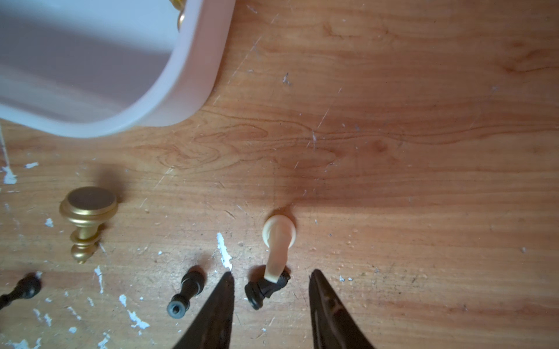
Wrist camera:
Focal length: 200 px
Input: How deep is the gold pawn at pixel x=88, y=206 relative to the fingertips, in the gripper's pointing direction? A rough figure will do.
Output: about 0.04 meters
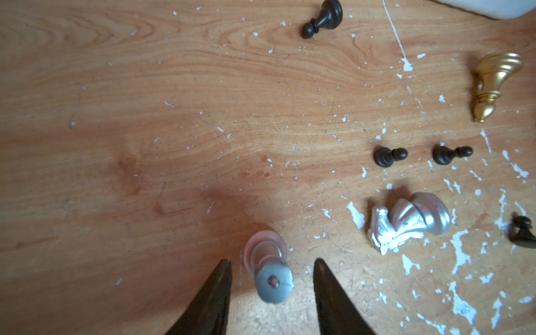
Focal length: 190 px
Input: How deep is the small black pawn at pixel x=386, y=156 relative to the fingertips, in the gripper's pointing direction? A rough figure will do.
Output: about 0.07 meters
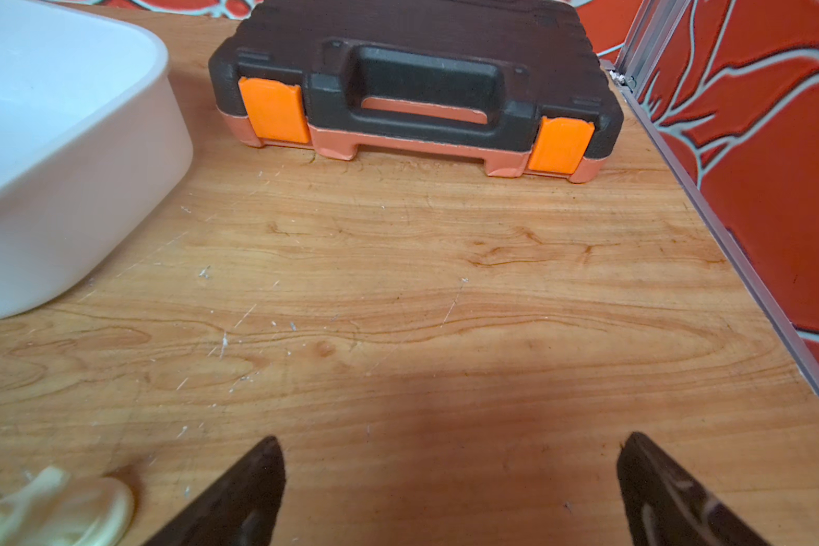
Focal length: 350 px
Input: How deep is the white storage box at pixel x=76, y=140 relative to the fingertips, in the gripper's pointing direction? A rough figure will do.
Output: about 0.09 meters
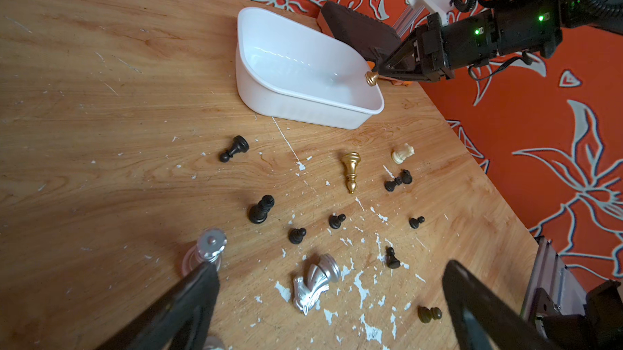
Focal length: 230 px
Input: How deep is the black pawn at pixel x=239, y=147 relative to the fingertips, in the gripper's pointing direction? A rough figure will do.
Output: about 0.18 meters
